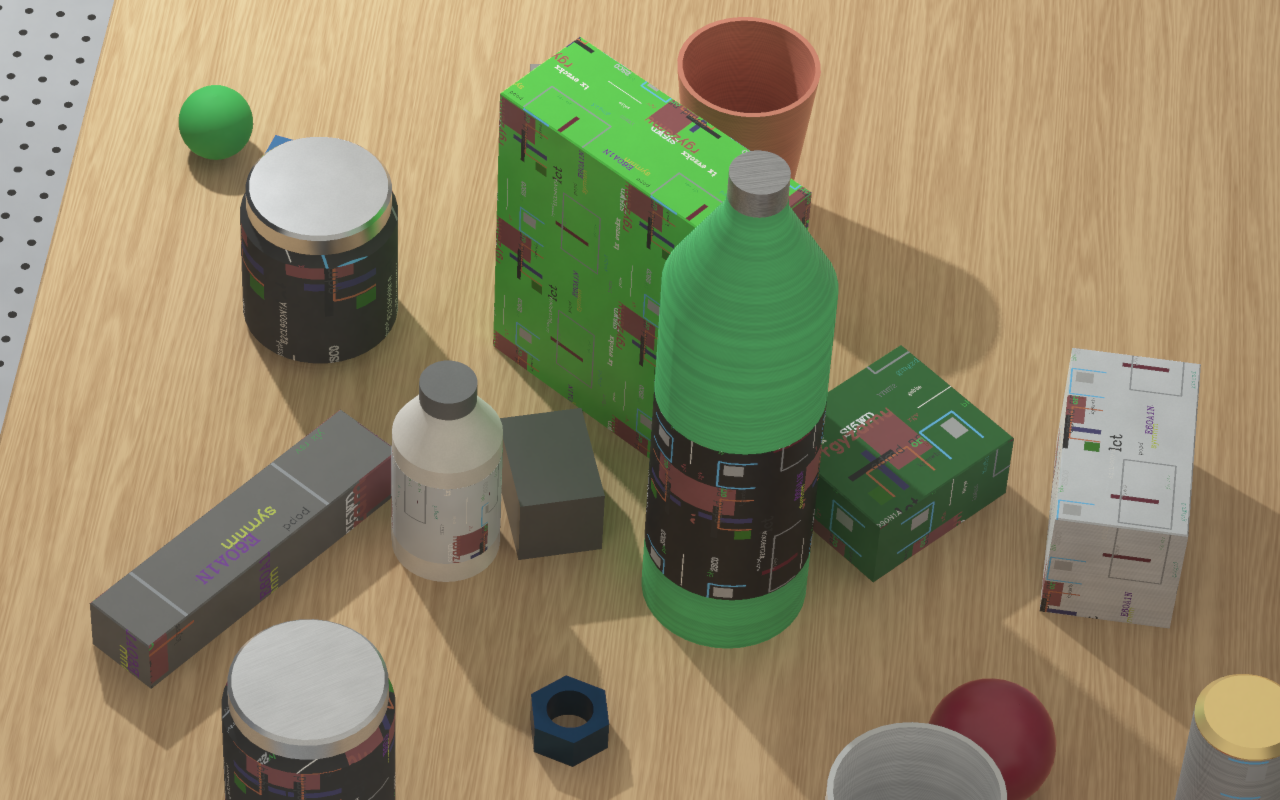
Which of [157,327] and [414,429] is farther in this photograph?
[157,327]

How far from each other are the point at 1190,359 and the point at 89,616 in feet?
2.08

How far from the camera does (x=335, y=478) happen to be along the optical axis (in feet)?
7.97

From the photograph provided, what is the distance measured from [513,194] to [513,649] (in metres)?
0.24

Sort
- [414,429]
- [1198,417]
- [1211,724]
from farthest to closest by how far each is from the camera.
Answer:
1. [1198,417]
2. [414,429]
3. [1211,724]

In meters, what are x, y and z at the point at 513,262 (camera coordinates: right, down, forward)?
(-0.069, -0.075, 2.480)

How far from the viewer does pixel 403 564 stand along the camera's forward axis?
243.4cm

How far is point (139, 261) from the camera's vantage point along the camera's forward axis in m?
2.58

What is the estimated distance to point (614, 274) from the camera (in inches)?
95.12

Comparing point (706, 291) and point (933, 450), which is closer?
point (706, 291)

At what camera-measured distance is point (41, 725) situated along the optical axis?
235.4cm

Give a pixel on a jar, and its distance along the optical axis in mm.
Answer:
(319, 250), 2460 mm

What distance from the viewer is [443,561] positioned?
241.7cm

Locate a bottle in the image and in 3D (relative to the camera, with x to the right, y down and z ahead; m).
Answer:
(446, 477), at (-0.100, 0.040, 2.366)

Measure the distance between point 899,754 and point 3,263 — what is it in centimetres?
137.4

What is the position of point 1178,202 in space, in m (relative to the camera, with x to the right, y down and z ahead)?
(0.311, -0.114, 2.643)

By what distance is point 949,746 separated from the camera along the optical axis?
228.4cm

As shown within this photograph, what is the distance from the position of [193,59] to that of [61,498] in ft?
1.13

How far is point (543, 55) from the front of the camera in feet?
8.87
